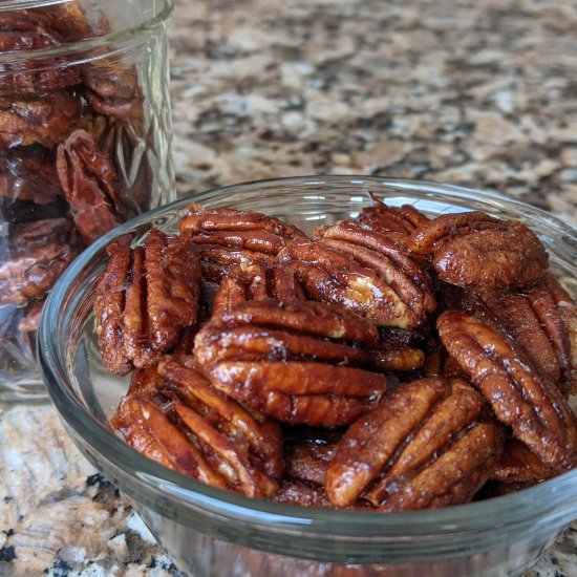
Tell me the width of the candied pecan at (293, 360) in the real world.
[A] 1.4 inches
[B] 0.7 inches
B
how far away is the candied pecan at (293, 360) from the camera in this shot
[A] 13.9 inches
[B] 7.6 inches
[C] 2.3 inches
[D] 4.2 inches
B
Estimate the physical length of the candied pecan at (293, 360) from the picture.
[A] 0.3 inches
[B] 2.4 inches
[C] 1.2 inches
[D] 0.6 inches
C
